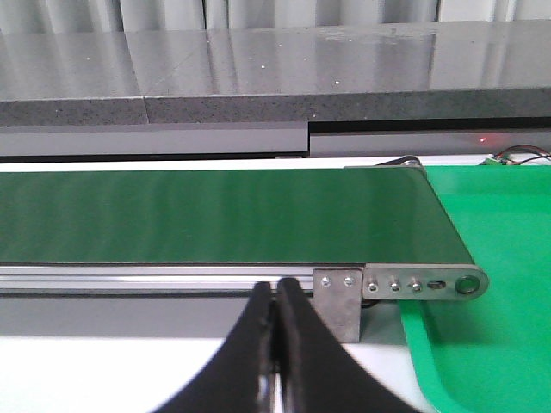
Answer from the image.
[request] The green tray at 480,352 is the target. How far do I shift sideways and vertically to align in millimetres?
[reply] 143 mm right / 138 mm down.
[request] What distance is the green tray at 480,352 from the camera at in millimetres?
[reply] Around 301 mm.
